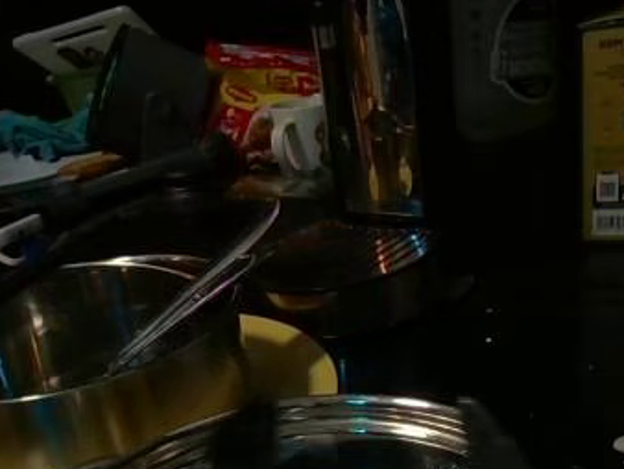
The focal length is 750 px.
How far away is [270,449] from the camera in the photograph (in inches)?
3.66

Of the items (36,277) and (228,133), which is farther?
(228,133)

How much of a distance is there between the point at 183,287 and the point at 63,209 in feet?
1.196

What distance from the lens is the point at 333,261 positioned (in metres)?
0.463

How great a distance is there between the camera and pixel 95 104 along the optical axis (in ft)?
2.788

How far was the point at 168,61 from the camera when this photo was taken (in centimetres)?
81.7

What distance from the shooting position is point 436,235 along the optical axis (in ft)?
1.505

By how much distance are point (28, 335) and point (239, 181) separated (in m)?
0.376

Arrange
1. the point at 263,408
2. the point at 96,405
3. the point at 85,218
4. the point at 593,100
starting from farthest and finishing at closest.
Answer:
the point at 85,218, the point at 593,100, the point at 96,405, the point at 263,408

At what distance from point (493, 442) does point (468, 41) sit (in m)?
0.389

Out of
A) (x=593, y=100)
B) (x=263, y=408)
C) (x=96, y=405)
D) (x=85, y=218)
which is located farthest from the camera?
(x=85, y=218)

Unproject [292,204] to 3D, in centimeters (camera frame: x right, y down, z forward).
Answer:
(-1.7, -2.6, 66.0)

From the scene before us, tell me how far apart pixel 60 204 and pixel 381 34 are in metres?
0.376

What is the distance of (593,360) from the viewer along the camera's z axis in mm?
377

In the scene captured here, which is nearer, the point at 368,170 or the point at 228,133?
the point at 368,170

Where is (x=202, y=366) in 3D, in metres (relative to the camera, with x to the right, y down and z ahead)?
(-0.046, 0.056, 0.310)

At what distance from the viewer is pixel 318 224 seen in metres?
0.548

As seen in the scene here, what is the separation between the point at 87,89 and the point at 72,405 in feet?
2.928

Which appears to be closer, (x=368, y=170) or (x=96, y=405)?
(x=96, y=405)

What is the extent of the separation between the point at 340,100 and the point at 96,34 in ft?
2.028

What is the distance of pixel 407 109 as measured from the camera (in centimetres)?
46.5

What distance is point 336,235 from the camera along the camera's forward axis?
19.82 inches

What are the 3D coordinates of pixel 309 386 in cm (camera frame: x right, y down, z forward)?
(-0.1, 7.7, 37.0)
